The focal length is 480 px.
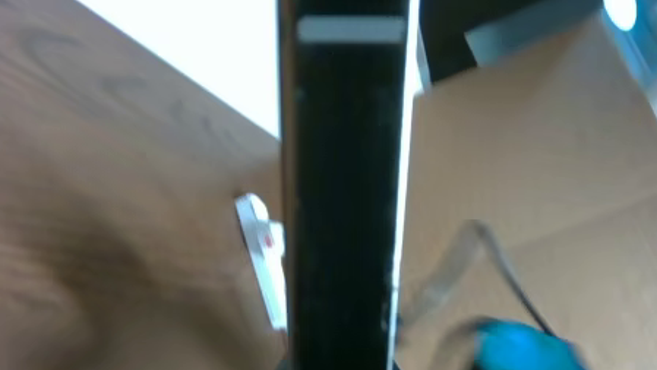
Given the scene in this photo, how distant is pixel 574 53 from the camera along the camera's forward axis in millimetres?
1013

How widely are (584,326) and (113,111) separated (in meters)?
0.912

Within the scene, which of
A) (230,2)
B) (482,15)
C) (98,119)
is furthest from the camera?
(482,15)

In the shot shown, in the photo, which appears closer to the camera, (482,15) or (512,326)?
(512,326)

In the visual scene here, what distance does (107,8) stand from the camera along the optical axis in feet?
1.869

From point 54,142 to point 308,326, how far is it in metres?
0.449

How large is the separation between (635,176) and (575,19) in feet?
1.196

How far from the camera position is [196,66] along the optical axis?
0.741 m

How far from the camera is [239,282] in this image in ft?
2.165

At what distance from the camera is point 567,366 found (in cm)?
25.9

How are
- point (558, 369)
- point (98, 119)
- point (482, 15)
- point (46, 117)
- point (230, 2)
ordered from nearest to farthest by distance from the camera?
point (558, 369) < point (46, 117) < point (98, 119) < point (230, 2) < point (482, 15)

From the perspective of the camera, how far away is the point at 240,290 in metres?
0.657

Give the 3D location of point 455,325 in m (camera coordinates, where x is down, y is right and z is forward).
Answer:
(0.299, 0.271, 0.996)

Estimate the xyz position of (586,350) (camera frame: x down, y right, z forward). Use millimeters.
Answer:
(325, 506, 908)

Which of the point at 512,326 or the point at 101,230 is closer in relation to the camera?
the point at 512,326

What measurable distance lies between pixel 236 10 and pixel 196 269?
347 millimetres

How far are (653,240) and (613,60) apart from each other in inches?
14.94

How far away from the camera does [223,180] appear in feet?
2.428

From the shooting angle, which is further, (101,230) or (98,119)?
(98,119)

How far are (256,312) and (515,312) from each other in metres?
0.571

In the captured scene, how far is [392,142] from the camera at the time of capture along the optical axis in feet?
0.156

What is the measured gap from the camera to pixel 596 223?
36.98 inches

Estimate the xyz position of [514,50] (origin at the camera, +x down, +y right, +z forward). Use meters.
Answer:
(-0.298, 0.411, 1.052)
